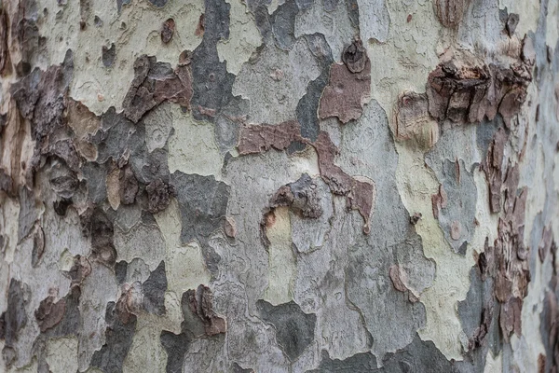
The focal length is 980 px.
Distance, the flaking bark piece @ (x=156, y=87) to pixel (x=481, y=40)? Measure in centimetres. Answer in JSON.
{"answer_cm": 32.9}

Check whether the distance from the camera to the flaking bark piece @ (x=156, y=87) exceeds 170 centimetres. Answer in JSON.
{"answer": false}

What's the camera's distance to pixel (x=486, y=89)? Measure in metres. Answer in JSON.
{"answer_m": 0.978}

